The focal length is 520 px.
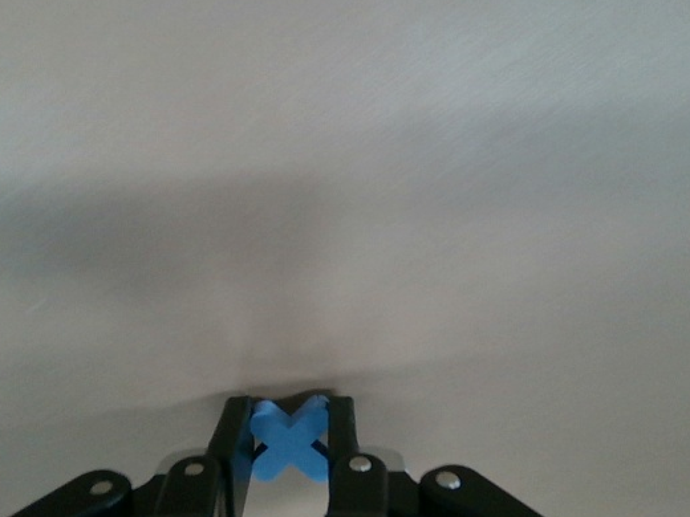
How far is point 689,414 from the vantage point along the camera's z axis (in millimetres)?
183

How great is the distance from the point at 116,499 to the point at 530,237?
0.13m

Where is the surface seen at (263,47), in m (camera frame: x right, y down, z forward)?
(-0.024, -0.061, 0.144)

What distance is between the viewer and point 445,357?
0.17 metres

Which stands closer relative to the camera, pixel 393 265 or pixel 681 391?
pixel 393 265

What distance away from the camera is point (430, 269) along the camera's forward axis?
6.37 inches

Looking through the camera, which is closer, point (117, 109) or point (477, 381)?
point (117, 109)

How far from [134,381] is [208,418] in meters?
0.03

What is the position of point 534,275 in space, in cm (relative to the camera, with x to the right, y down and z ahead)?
(6.0, 0.5, 16.6)

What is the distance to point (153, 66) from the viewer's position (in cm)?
14.1

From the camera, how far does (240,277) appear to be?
15.5 cm

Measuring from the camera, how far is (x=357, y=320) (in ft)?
0.53

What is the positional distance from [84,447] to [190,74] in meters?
0.12

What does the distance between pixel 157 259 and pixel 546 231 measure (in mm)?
120

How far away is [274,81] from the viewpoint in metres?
0.15

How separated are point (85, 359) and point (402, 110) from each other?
12.2cm

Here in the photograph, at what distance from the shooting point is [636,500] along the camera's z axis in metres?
0.19

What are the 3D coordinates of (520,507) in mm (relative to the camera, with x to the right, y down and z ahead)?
(34, 49, 103)

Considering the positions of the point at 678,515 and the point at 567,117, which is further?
the point at 678,515

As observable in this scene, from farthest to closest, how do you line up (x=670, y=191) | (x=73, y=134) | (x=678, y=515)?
1. (x=678, y=515)
2. (x=670, y=191)
3. (x=73, y=134)

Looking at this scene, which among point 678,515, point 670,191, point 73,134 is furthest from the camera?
point 678,515

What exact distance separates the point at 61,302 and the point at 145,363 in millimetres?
31

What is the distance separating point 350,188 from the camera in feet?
0.51
